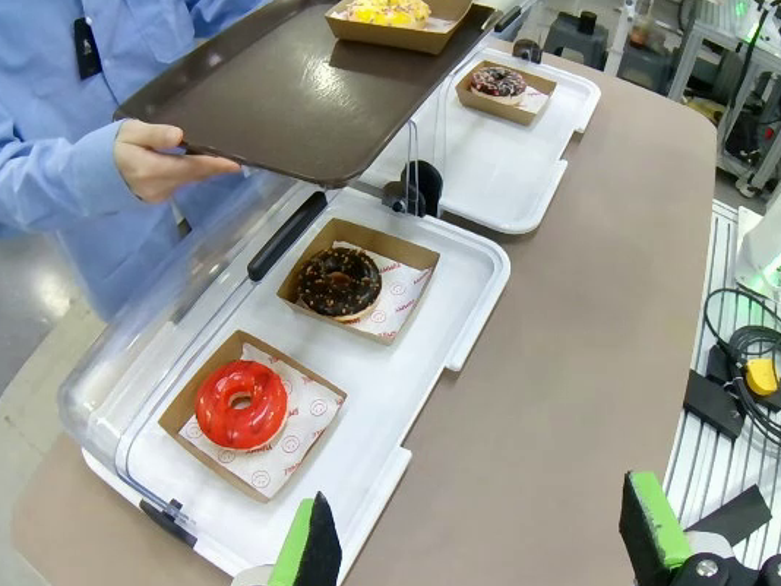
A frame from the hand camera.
Question: Would a person facing the camera see the red donut at (244, 380) to the left of the dark sprinkled donut at (495, 81)?
Answer: no

Question: Turn the photo upside down with a half-turn. Is the dark sprinkled donut at (495, 81) then to the right or left of the chocolate donut at (338, 282)?
Answer: left

Question: A person stands in front of the camera, facing it. Which of their hands, left or right, is nearer to the red donut at (244, 380)?
Answer: right

Question: At a constant speed, which of the red donut at (244, 380) or the dark sprinkled donut at (495, 81) would the camera reach later if heading straight for it?
Answer: the dark sprinkled donut

Question: Is it false that the dark sprinkled donut at (495, 81) is closer to the camera than the red donut at (244, 380)?
Answer: yes

